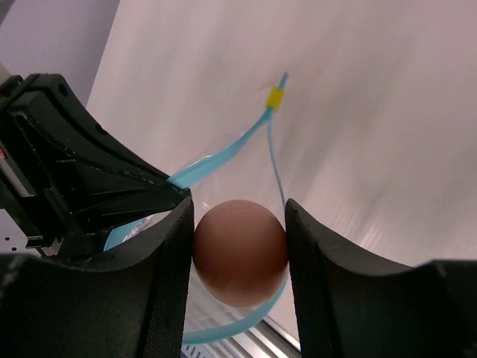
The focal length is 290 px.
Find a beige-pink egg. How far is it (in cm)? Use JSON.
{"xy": [241, 253], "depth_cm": 12.3}
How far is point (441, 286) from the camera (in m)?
0.042
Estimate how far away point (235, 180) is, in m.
0.439
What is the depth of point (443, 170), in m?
0.305
